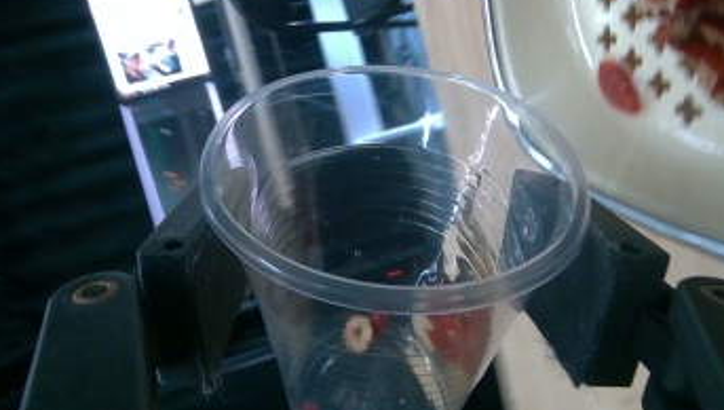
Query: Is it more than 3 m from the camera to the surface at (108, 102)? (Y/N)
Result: N
